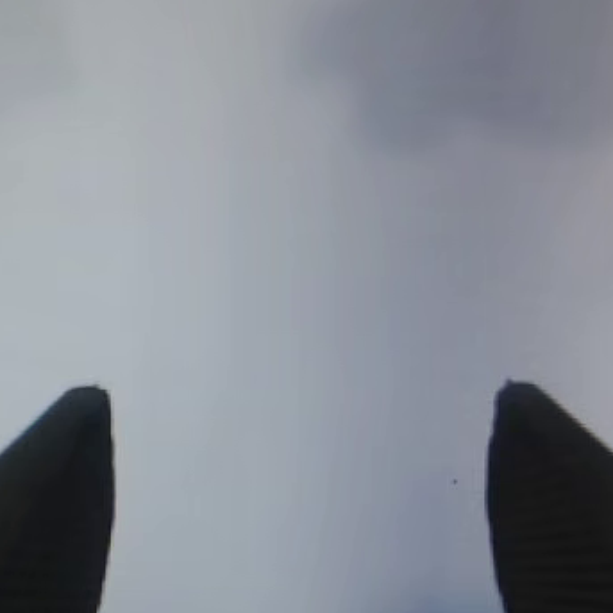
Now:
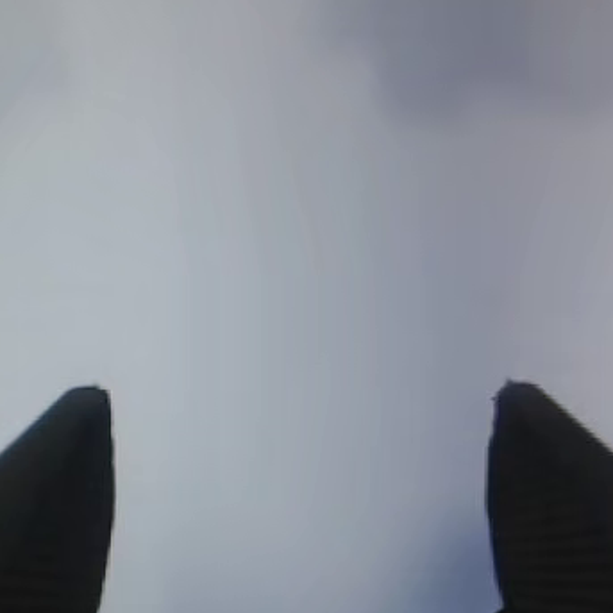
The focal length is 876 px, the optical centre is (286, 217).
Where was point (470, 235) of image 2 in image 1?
[440, 310]
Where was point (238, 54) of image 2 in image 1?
[210, 117]
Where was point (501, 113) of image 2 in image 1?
[476, 188]
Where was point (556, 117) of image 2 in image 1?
[531, 194]
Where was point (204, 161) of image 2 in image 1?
[170, 225]
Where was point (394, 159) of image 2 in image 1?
[365, 231]
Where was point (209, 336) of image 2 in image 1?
[167, 406]
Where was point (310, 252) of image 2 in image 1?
[275, 323]
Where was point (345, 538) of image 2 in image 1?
out of view
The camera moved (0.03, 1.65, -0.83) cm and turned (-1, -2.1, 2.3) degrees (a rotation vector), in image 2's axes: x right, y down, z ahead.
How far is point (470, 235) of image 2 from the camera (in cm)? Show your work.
In image 1: (440, 310)
Lens distortion: small
With the camera's turn undone = (440, 310) rotated by (1, 2.1, -2.3) degrees = (476, 288)
Shift in y = 288 - 235 = 53 px
Pixels from centre = 288 - 217 = 71 px
Depth = (focal length · move down - pixels from centre · move ahead) / shift = (876 · 1.65 - 71 · (-0.83)) / 53 = (1445.4 - (-58.93)) / 53 = 1504.33 / 53 = 28.4 cm
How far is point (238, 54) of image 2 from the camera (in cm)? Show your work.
In image 1: (210, 117)
Lens distortion: small
With the camera's turn undone = (210, 117) rotated by (1, 2.1, -2.3) degrees = (238, 104)
Shift in y = 104 - 54 = 50 px
Pixels from centre = 104 - 217 = -113 px
Depth = (focal length · move down - pixels from centre · move ahead) / shift = (876 · 1.65 - (-113) · (-0.83)) / 50 = (1445.4 - 93.79) / 50 = 1351.61 / 50 = 27.0 cm
